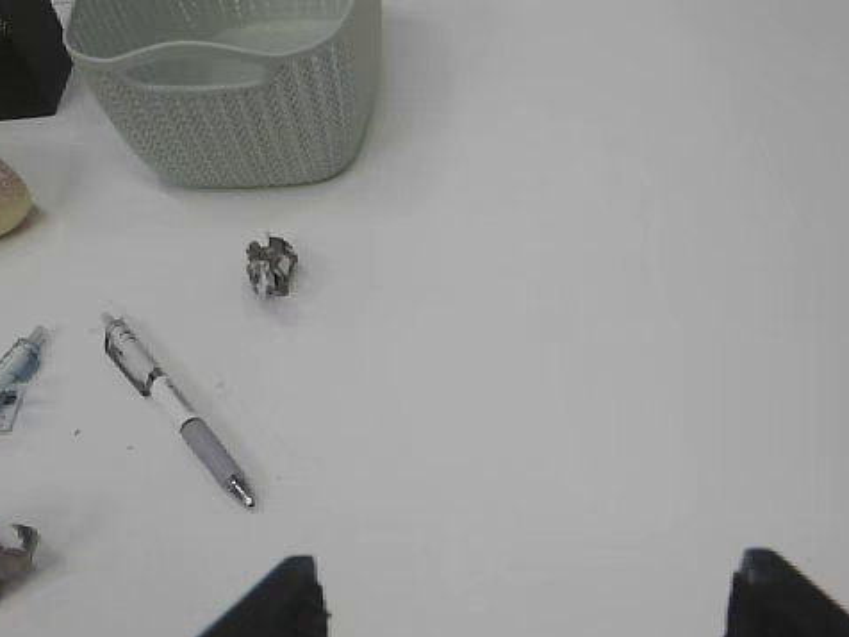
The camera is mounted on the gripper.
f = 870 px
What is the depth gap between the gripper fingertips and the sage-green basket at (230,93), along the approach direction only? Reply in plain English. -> In the gripper's forward direction, the gap from the tips to the sage-green basket at (230,93) measures 14.9 in.
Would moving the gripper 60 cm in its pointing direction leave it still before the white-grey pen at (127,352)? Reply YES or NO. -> NO
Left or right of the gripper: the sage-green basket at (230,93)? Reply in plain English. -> The side of the gripper that the sage-green basket at (230,93) is on is the left.
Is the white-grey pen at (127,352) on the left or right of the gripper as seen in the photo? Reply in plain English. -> The white-grey pen at (127,352) is positioned to the gripper's left.
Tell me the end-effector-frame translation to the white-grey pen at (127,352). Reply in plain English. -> Using the gripper's own axes, the move from the fingertips to the white-grey pen at (127,352) is 7.4 in to the left, 3.4 in down and 12.2 in forward.
